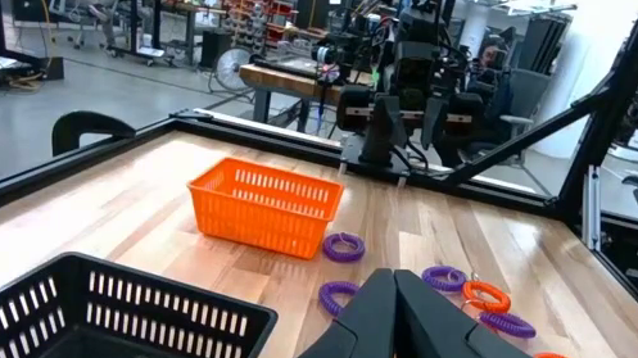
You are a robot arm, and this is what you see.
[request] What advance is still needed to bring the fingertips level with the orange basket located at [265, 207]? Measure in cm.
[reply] 30.0 cm
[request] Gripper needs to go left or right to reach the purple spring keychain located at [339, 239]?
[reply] left
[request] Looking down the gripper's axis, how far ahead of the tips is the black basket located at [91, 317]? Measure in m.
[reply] 0.154 m
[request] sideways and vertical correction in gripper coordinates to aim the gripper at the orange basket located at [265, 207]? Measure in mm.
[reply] left 108 mm, down 75 mm
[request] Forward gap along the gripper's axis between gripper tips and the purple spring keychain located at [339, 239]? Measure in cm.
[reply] 37.2 cm
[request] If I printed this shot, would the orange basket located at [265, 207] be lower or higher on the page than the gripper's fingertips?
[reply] higher
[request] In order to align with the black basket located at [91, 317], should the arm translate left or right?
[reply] left
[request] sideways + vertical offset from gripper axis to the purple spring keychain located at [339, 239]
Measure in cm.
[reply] left 3.8 cm, down 14.0 cm
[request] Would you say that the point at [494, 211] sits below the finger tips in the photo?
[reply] no
